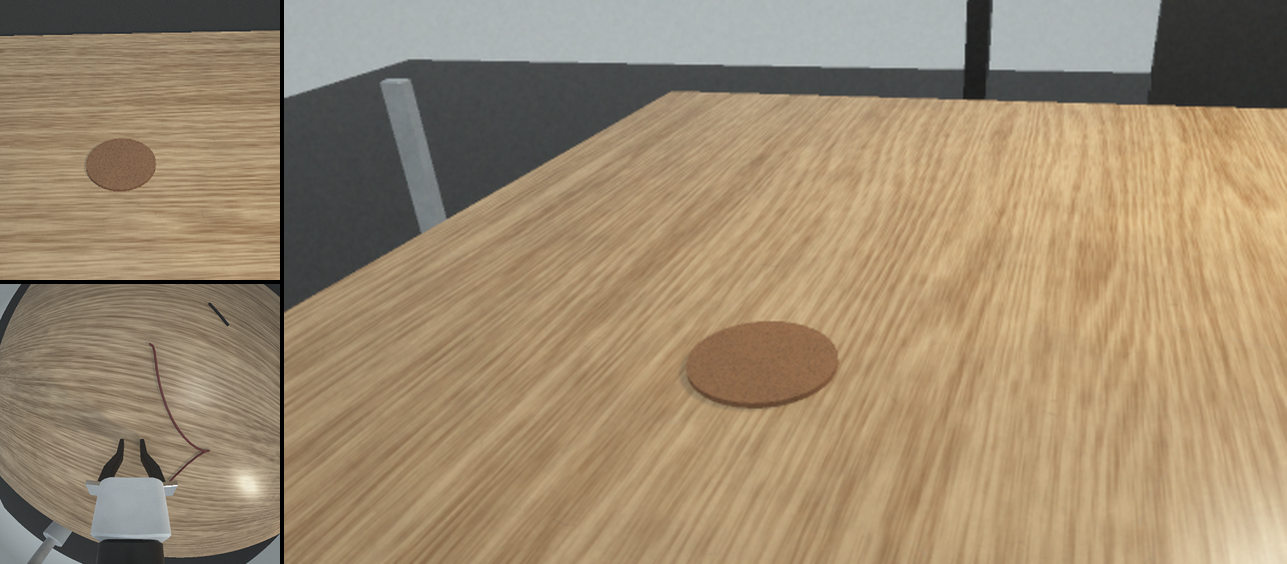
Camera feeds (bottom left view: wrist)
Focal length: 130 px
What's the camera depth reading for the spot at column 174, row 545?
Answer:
22 centimetres
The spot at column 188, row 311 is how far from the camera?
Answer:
14 centimetres
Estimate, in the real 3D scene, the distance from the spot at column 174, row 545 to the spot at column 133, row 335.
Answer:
45 centimetres
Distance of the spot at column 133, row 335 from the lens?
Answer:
16 centimetres
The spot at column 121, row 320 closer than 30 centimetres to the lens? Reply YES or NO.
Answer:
YES
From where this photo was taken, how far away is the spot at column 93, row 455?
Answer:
19 centimetres
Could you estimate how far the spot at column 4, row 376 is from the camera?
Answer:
20 centimetres
